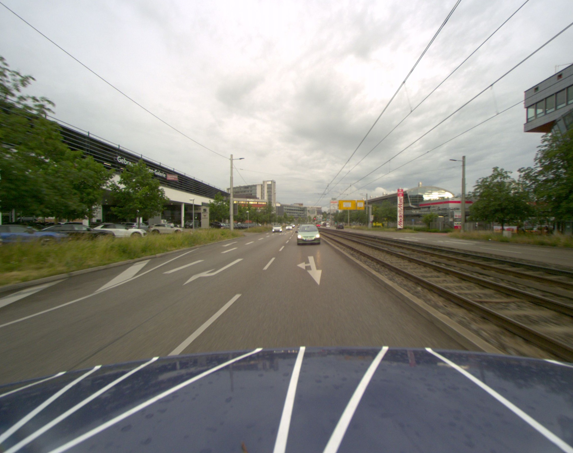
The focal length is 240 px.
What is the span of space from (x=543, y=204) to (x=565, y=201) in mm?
1456

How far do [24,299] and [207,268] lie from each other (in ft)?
16.1

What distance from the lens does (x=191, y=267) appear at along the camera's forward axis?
34.6ft

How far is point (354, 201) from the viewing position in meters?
68.8

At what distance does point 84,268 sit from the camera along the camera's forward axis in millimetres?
10078

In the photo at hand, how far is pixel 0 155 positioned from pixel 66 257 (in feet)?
13.2

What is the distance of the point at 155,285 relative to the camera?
7.57 metres

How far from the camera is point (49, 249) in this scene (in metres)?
12.3

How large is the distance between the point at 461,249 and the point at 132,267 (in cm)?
1847

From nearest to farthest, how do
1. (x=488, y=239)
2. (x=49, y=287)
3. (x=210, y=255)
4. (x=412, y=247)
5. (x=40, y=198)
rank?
(x=49, y=287) < (x=40, y=198) < (x=210, y=255) < (x=412, y=247) < (x=488, y=239)

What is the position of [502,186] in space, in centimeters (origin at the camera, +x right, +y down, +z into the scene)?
(2533, -471, 2684)

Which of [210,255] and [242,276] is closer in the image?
[242,276]

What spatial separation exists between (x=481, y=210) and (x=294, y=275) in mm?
28032

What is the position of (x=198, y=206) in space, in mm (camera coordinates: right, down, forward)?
(-24087, -5574, 69913)

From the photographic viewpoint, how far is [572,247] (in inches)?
626

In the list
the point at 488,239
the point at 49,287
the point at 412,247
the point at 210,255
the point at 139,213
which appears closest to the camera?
the point at 49,287

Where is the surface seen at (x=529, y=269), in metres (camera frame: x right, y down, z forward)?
(8.18, 1.43, 7.66)

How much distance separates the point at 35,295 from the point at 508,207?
1371 inches

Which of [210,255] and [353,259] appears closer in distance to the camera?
[353,259]

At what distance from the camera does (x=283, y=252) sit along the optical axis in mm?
14492

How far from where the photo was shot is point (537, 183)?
63.9 ft

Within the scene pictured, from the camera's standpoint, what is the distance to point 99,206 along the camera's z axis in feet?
76.0

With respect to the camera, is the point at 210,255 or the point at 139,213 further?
the point at 139,213
